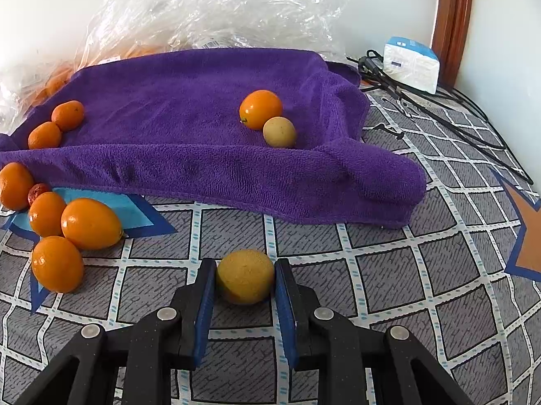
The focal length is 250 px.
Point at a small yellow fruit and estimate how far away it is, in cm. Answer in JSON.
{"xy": [245, 273], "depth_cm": 10.3}
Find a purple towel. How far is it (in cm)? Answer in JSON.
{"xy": [161, 130], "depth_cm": 20.8}
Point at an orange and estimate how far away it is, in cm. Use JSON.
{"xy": [58, 267], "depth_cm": 10.6}
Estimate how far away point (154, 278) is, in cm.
12.6
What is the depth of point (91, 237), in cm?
12.5
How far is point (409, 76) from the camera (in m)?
0.278
